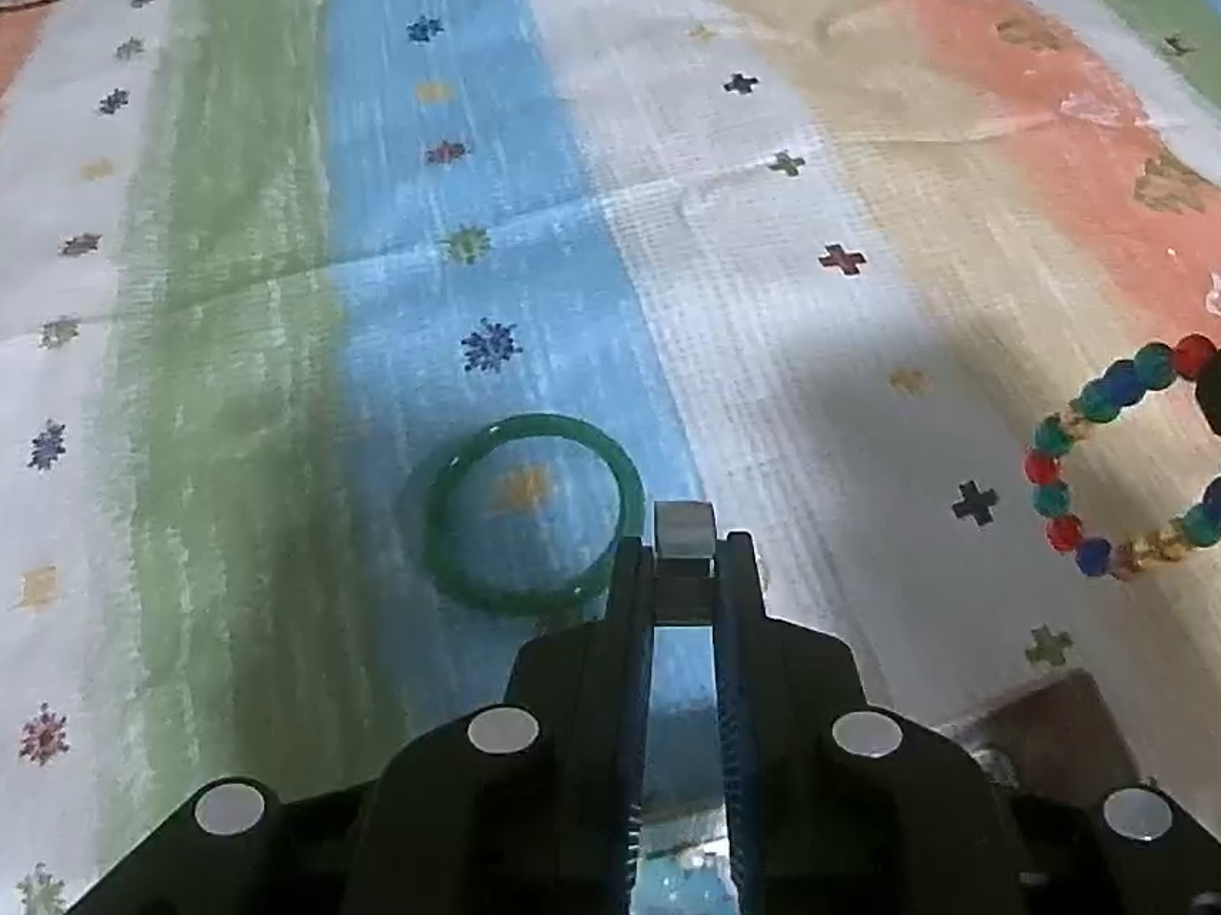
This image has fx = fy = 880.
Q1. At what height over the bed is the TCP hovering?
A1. I'd estimate 132 millimeters.

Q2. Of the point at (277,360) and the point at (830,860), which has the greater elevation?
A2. It's the point at (830,860).

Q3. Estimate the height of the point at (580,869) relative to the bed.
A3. It's 179 millimeters up.

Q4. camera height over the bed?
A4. It's 258 millimeters up.

